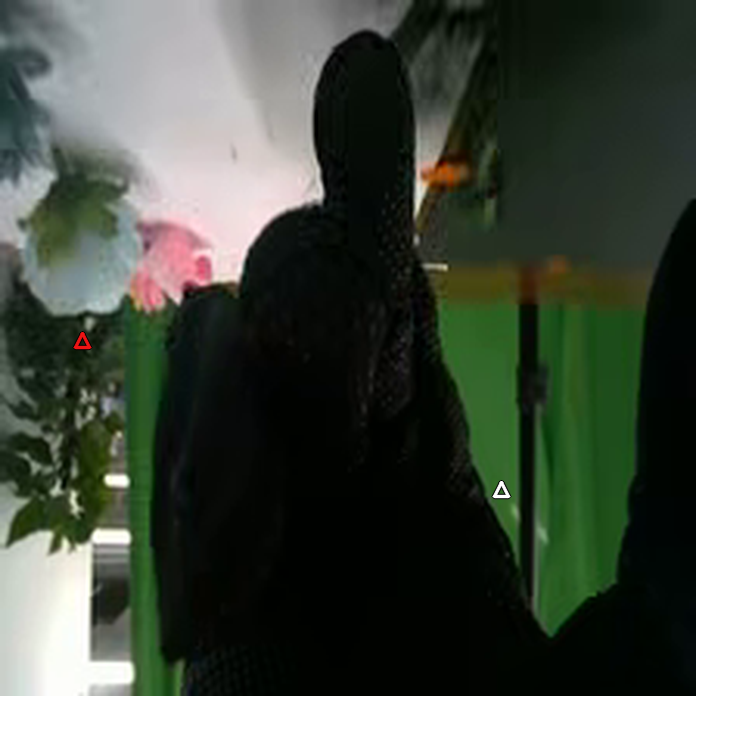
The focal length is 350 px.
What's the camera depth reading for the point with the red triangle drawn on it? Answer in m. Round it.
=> 2.4
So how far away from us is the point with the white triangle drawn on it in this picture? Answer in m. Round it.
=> 1.2
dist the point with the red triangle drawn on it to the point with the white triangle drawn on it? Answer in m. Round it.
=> 2.7
